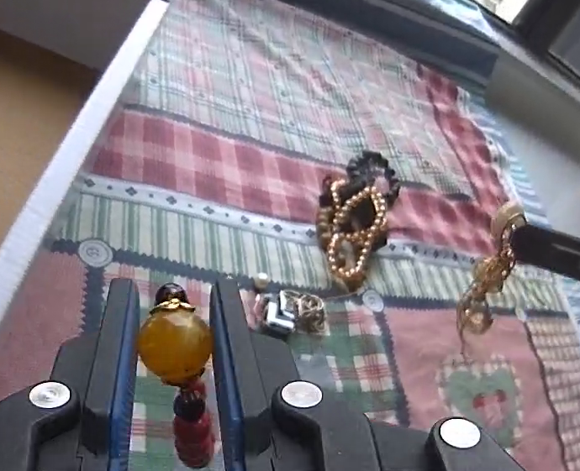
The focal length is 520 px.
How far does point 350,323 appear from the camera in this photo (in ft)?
1.386

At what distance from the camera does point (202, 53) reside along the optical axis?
0.549 metres

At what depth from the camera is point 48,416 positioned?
70mm

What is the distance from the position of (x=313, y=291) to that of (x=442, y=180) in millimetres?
311

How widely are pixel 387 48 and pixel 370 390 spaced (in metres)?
0.592

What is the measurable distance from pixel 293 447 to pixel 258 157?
0.427m

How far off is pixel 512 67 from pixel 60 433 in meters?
1.071

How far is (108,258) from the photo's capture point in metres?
0.336

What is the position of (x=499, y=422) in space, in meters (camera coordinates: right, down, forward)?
(0.206, 0.180, 0.446)

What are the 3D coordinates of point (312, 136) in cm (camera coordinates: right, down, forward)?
(2.6, -10.7, 56.2)

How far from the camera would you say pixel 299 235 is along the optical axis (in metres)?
0.457

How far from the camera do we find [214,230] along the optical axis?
0.405 meters

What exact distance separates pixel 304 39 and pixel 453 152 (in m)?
0.271

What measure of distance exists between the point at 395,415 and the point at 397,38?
0.650 meters

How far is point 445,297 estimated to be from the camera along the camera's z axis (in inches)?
20.09

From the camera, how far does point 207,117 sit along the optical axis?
1.599 feet

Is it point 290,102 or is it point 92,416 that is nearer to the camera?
point 92,416

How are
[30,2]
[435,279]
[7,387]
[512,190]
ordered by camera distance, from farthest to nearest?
[512,190]
[435,279]
[30,2]
[7,387]

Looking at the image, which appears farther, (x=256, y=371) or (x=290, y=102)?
(x=290, y=102)

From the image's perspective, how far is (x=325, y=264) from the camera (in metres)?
0.448

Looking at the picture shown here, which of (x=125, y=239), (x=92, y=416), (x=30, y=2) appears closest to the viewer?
(x=92, y=416)

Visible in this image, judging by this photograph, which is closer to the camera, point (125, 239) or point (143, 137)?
point (125, 239)

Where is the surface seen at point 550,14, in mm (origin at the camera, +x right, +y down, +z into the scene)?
(630, -467, 1016)
